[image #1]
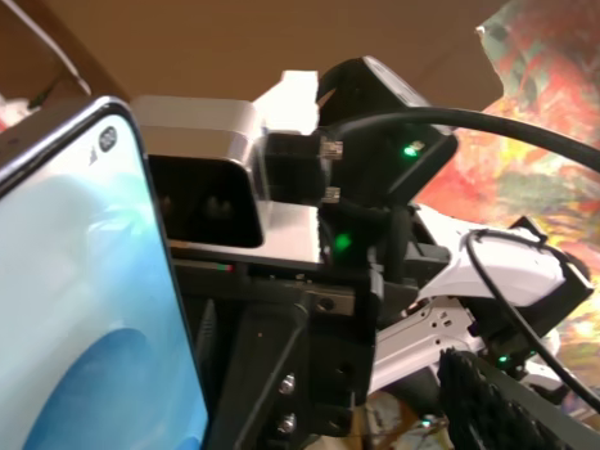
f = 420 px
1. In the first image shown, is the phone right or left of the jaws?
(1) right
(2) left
2
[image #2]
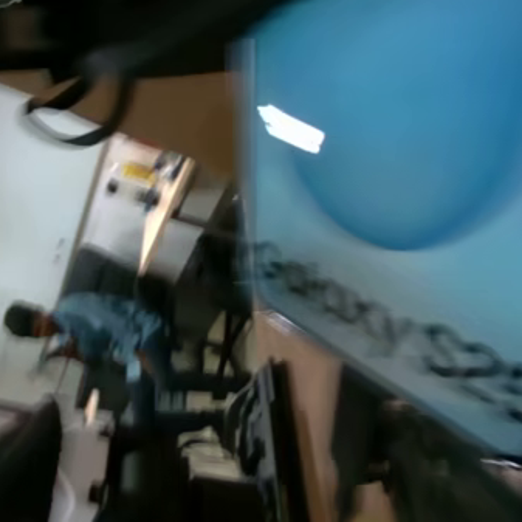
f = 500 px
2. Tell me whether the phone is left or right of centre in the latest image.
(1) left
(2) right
2
